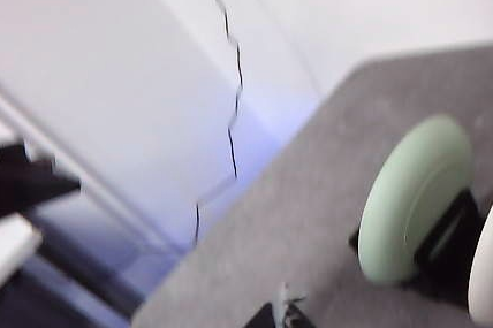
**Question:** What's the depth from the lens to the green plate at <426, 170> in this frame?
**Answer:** 0.513 m

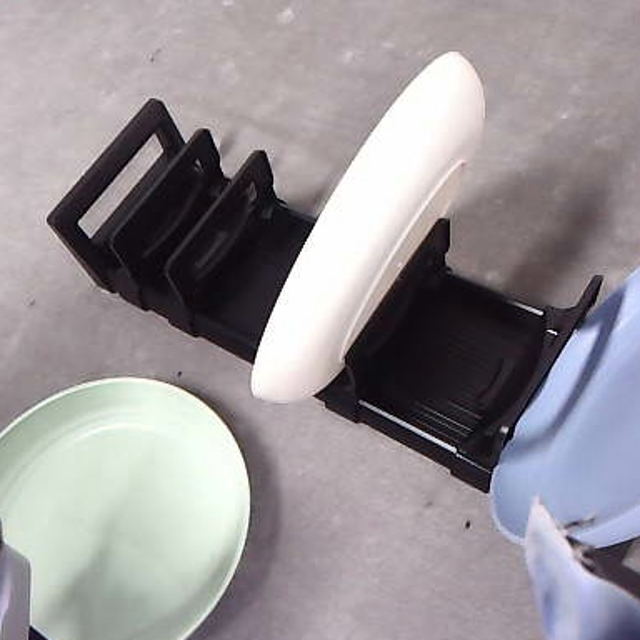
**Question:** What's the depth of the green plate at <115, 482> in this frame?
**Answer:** 0.485 m

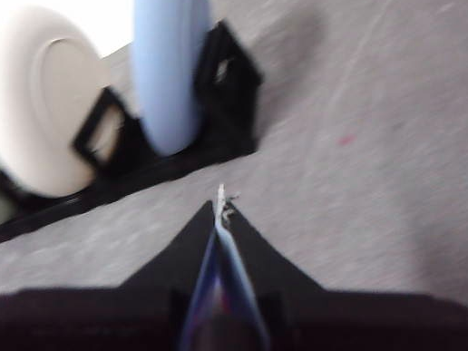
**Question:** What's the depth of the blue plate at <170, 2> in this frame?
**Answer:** 0.288 m

